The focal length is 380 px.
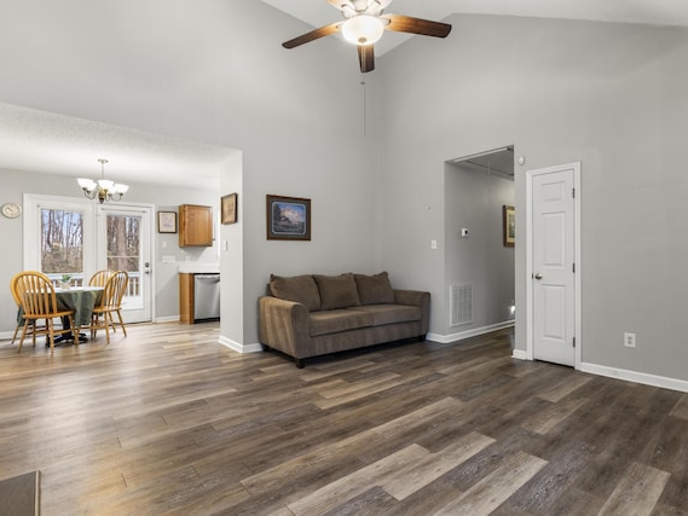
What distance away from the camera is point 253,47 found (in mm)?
4467

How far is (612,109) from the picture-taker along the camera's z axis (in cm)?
349

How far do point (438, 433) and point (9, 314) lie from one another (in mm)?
5903

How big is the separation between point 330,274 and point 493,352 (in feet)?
7.27

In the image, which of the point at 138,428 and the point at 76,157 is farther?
the point at 76,157

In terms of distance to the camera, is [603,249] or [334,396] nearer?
[334,396]

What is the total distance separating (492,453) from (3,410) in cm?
331

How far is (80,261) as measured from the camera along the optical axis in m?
5.84

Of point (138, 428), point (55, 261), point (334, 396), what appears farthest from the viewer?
point (55, 261)

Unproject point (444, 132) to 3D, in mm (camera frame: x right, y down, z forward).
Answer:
(1272, -1596, 4875)

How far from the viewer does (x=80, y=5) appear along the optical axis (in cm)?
337

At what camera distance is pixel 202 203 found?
23.0ft

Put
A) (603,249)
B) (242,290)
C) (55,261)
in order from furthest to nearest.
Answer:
(55,261) > (242,290) > (603,249)

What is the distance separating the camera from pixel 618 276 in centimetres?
348

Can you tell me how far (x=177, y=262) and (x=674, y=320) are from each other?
671cm

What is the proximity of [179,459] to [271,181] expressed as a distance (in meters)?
3.29

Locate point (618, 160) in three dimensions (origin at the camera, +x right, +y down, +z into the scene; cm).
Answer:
(244, -87, 345)

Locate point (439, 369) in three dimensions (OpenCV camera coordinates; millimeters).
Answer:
(926, 1080, 3725)

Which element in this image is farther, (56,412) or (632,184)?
(632,184)

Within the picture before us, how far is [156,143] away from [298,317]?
95.8 inches

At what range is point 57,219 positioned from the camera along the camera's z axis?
18.6 ft

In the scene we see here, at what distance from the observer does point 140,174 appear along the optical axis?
18.6ft

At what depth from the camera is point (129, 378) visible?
3.42 metres
